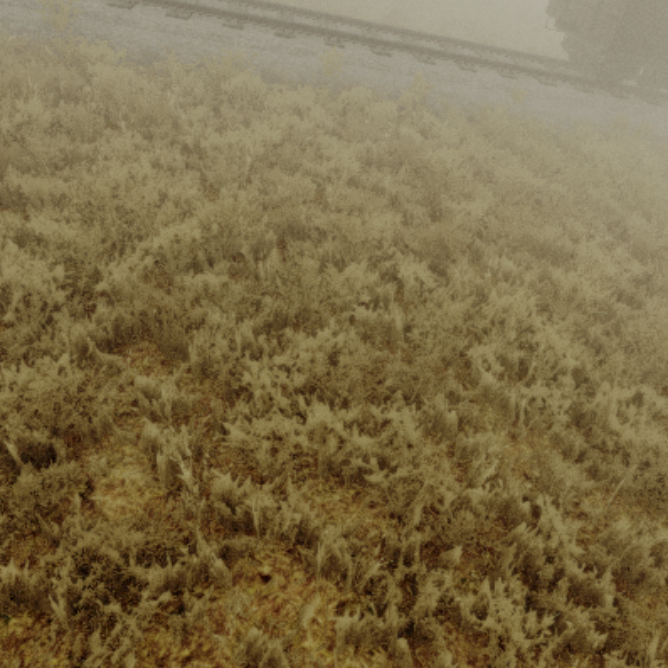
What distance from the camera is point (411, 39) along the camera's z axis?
11.9 meters

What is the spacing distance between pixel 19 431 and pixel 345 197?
13.7 ft

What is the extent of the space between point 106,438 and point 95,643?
1401 mm

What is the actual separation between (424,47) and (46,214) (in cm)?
873

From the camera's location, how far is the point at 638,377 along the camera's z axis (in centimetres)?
482

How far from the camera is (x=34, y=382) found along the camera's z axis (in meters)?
3.62

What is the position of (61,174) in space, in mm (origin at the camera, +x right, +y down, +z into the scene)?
(-2950, -1794, 6224)

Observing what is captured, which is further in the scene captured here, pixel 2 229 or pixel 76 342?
pixel 2 229

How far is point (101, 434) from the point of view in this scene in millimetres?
4126

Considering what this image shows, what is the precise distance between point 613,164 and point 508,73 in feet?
13.0

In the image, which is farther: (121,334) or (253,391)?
(121,334)

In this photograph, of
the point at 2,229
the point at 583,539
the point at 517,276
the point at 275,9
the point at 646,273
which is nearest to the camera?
the point at 583,539

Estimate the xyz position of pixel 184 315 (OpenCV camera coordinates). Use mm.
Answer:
(-1231, -187, 4808)

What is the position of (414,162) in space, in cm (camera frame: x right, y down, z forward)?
(116, -247, 739)

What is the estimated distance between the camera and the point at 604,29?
1021 cm

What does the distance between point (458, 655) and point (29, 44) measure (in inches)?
396

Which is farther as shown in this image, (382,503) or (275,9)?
(275,9)

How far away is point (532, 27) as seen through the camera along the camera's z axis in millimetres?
19227

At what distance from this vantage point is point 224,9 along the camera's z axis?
1023 centimetres

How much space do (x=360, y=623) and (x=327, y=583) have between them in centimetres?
42

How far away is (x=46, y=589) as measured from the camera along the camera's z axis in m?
3.21

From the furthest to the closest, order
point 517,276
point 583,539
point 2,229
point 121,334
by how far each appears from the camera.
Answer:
1. point 517,276
2. point 2,229
3. point 121,334
4. point 583,539

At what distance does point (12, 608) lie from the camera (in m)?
3.36
